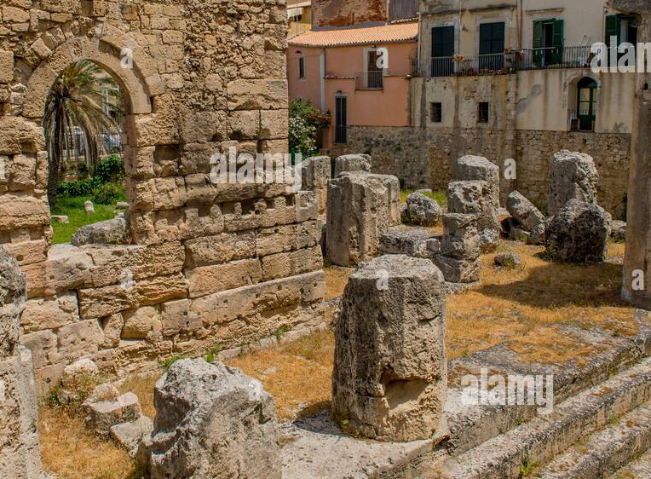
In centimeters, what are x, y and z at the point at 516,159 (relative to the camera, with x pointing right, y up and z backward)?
(704, 296, -2964)

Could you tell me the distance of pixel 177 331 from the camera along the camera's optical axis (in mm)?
8822

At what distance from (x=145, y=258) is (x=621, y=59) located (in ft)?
74.8

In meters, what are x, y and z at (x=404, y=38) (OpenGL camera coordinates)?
(3.27, 8.37, -32.79)

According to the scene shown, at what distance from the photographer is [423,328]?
6.11 meters

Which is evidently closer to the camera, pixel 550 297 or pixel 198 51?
pixel 198 51

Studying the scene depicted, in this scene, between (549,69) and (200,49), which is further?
(549,69)

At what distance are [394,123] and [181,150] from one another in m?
25.8

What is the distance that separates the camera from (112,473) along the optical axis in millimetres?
6023

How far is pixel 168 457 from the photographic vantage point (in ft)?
16.5

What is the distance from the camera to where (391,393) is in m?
6.20

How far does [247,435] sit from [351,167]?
550 inches

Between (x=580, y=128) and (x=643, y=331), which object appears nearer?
(x=643, y=331)

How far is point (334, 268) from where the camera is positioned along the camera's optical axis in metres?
13.9

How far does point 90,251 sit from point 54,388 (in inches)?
57.0

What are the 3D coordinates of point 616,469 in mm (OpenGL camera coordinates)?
(2572, -2037, -7314)

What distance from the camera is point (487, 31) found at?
3071cm

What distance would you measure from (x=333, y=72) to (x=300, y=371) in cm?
2840

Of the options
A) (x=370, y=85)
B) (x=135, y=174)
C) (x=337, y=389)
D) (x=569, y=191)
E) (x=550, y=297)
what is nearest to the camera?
(x=337, y=389)

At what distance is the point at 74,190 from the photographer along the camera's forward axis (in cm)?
2734

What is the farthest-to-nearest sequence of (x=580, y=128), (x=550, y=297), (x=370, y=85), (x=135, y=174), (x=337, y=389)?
(x=370, y=85) > (x=580, y=128) > (x=550, y=297) > (x=135, y=174) > (x=337, y=389)

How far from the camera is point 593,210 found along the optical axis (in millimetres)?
13142

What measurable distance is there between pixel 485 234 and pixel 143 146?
8213mm
